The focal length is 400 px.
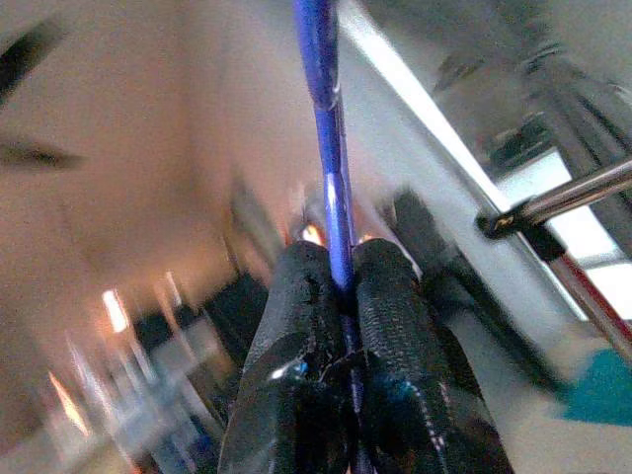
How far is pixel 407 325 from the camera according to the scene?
6.3 centimetres

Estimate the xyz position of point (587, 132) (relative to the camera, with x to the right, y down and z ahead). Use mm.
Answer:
(605, -222, 898)

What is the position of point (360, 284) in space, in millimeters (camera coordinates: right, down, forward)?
(8, 10, 74)

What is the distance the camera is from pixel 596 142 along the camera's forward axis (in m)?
0.88

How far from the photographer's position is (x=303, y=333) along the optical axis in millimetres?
66

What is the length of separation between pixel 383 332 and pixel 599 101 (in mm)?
1150

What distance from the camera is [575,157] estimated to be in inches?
36.48

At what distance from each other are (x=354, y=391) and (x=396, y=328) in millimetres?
12

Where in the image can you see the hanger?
[326, 129]

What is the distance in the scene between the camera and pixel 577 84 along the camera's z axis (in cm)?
99.7

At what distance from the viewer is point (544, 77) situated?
1.05 meters

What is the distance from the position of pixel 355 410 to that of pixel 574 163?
3.504 feet

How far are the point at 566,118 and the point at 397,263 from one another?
111.2cm

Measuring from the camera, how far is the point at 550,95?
1.05 meters

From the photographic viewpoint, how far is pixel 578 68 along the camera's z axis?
1002 mm
